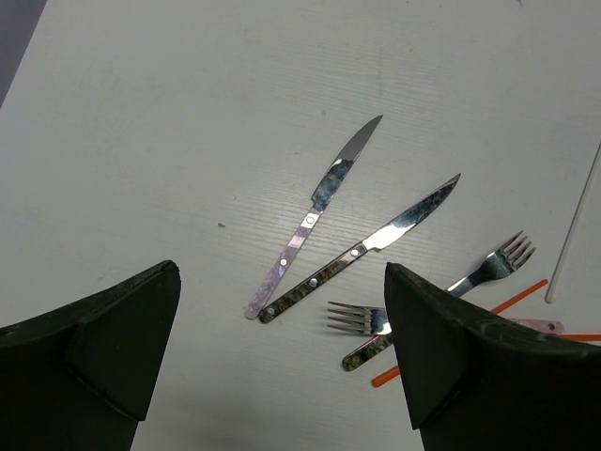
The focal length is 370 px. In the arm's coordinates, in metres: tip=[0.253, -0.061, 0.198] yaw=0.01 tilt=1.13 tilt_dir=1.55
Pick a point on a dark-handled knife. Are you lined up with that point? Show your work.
Dark-handled knife: at (411, 216)
Going straight down, the gripper lands at: (277, 297)
Gap right in the image ≈ 0.126 m
Gap up in the image ≈ 0.076 m
Image right, in the arm's axes = (cos(yaw), sin(yaw)) = (cos(0.01), sin(0.01)) = (1.000, 0.010)
Image up, in the arm's axes = (-sin(yaw), cos(yaw)) = (-0.010, 1.000)
Move = gap right · image right + gap up · image up = 0.126 · (1.000, 0.010) + 0.076 · (-0.010, 1.000) = (0.125, 0.077) m
Goal = tip + move = (0.253, -0.061) + (0.125, 0.077) = (0.378, 0.016) m
Length of the move = √(0.125² + 0.077²) = 0.147 m
Lined up (within 0.02 m)? 0.147 ≥ 0.02, so no
